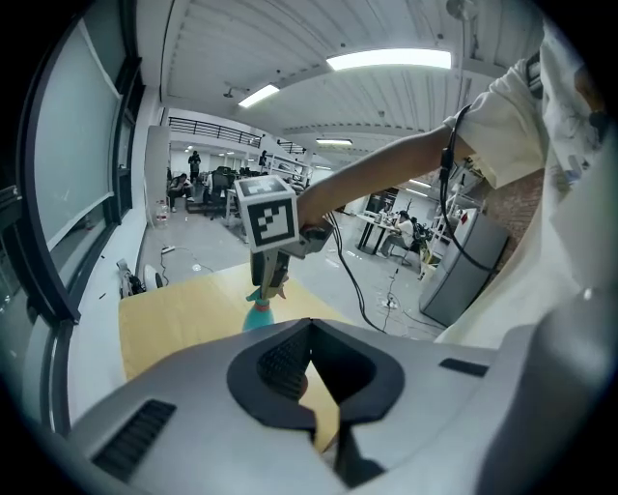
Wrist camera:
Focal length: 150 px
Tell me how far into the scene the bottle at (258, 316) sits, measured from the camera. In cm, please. 26.0 centimeters
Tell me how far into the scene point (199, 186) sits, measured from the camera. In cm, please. 310.3 centimeters
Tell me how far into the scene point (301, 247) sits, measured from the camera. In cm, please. 23.2 centimeters
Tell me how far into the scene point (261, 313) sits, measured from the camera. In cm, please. 26.3 centimeters
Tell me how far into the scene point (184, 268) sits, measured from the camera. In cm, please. 142.8 centimeters
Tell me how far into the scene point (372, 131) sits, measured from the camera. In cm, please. 257.9 centimeters
